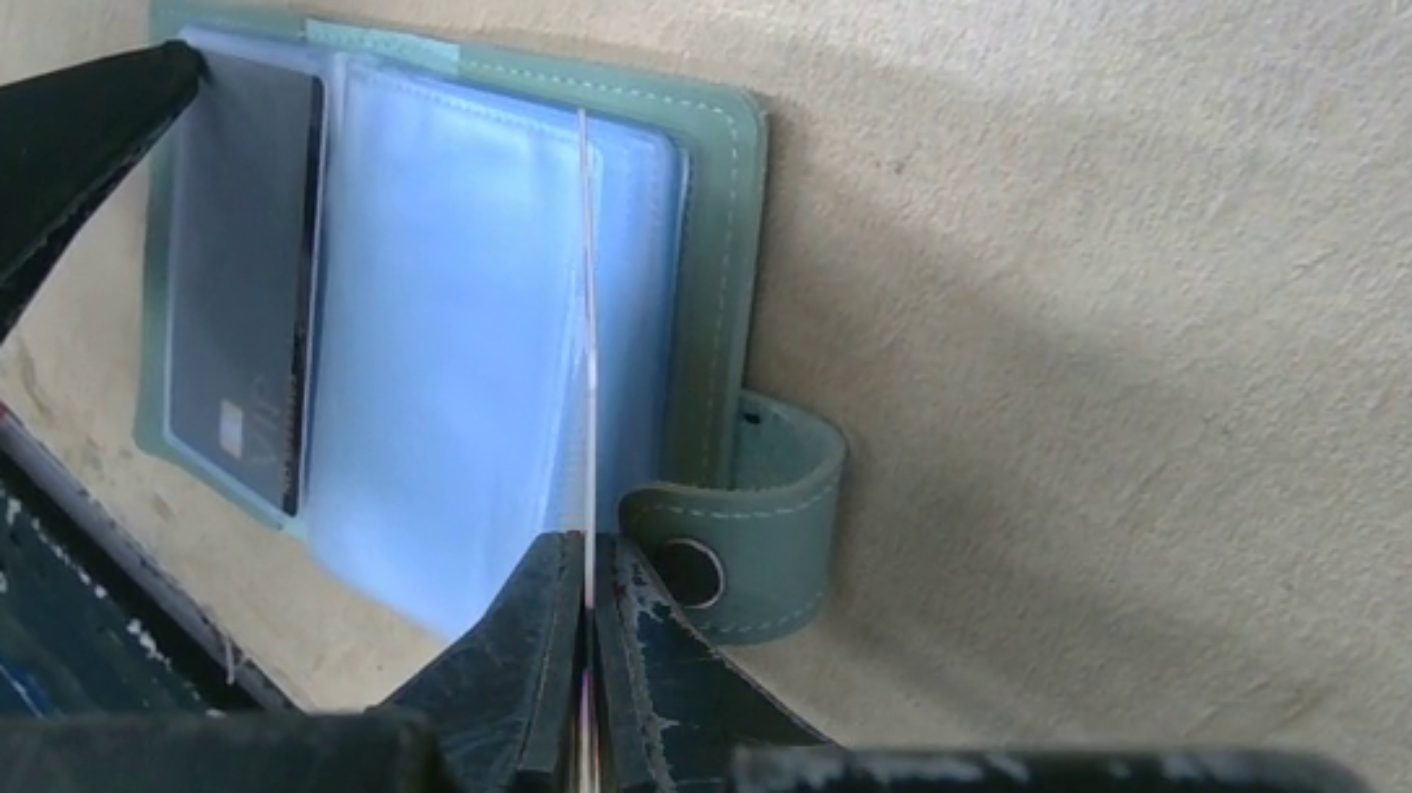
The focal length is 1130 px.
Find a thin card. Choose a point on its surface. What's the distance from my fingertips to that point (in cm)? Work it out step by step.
Where the fingertips would meet: at (591, 569), depth ≈ 14.8 cm
Thin card: at (250, 126), depth ≈ 21.3 cm
Ahead = object depth - fingertip depth = 21.3 - 14.8 = 6.5 cm
Right of the fingertips ≈ -6.5 cm
Down from the fingertips ≈ -7.2 cm
Total distance = sqrt(ahead^2 + right^2 + down^2) = sqrt(6.5^2 + (-6.5)^2 + (-7.2)^2) = 11.7 cm
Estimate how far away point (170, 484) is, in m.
0.282
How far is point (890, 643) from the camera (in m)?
0.157
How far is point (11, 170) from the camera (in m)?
0.212
